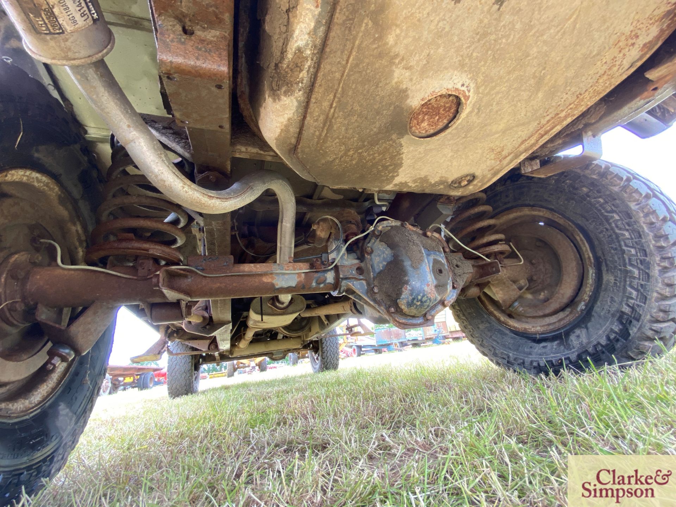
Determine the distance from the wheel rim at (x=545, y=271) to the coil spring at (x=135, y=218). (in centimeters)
115.8
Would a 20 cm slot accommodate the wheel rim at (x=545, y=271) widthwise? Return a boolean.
false
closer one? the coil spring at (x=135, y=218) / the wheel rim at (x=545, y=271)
coil spring
